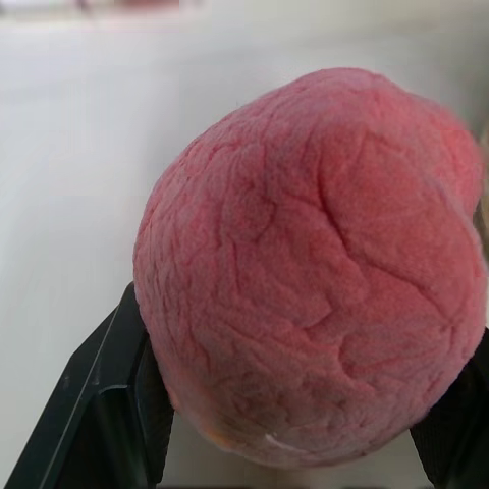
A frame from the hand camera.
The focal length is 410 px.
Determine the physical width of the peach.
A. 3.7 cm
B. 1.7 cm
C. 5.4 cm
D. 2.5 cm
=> C
